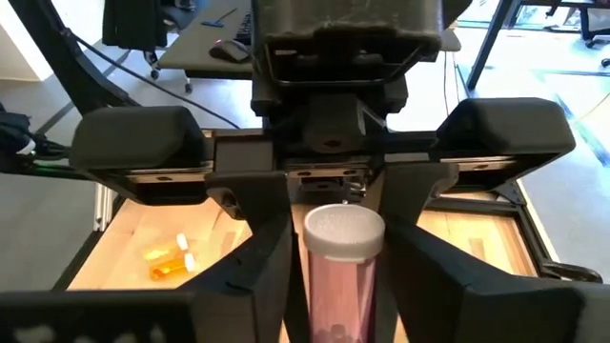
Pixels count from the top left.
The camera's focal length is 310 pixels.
**Question:** How far must the fingertips go to be at the pink bottle? Reply in plain English.
**Answer:** 1.3 centimeters.

